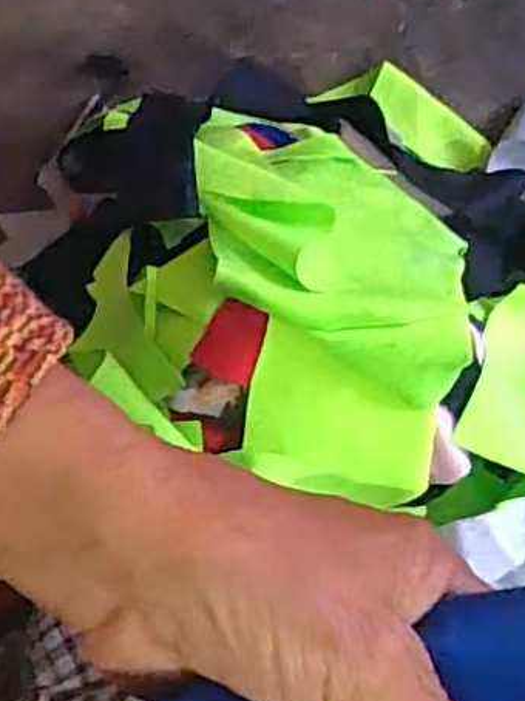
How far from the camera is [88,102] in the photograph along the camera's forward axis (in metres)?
0.80

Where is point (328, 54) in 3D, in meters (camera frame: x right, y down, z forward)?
(0.059, -0.268, 0.857)

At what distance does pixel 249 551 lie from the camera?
0.20 metres

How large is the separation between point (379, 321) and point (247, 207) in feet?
0.34

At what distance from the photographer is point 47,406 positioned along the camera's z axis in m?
0.21

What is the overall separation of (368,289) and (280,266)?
5.3 cm

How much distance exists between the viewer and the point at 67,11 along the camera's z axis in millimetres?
873

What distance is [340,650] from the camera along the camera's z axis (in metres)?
0.20

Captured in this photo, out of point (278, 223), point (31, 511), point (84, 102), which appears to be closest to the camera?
point (31, 511)

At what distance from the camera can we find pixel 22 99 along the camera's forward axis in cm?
83.5

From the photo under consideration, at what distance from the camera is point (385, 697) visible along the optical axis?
198 mm

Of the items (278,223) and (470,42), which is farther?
(470,42)

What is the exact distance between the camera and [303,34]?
86.0 centimetres

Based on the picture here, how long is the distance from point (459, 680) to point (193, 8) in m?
0.76

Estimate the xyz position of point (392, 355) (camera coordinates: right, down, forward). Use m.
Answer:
(0.075, 0.003, 0.542)

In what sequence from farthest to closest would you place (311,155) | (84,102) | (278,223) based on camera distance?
(84,102) → (311,155) → (278,223)

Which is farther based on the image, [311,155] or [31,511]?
[311,155]

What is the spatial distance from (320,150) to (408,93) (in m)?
0.23

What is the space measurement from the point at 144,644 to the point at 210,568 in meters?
0.03

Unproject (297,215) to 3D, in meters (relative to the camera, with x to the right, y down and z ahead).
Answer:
(0.020, -0.078, 0.543)

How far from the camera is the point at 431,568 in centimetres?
22.6

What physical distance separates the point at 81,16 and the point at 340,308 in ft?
1.61

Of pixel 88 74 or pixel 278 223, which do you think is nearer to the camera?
pixel 278 223
